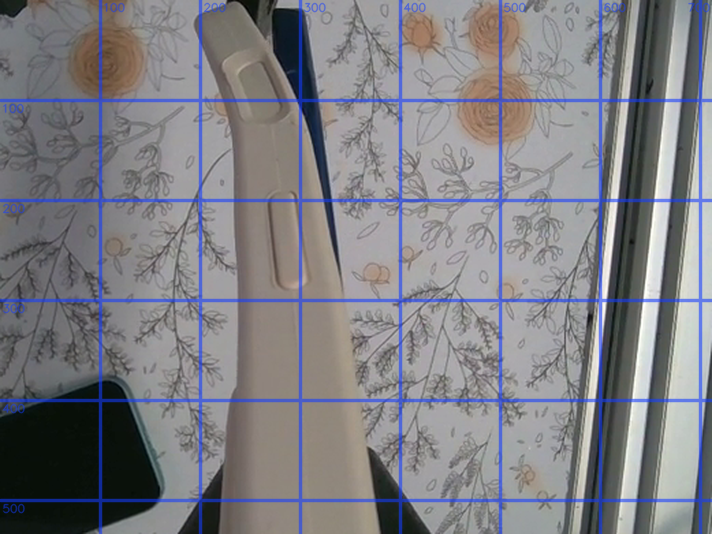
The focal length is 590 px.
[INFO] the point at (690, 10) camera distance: 13 inches
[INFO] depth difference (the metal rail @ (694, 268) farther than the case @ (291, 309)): 10 inches
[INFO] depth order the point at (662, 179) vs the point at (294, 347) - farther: The point at (662, 179)
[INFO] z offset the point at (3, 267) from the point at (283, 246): 8 inches
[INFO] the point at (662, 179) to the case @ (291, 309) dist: 12 inches
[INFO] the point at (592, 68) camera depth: 13 inches
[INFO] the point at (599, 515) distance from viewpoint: 13 inches
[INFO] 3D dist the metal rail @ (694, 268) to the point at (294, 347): 13 inches
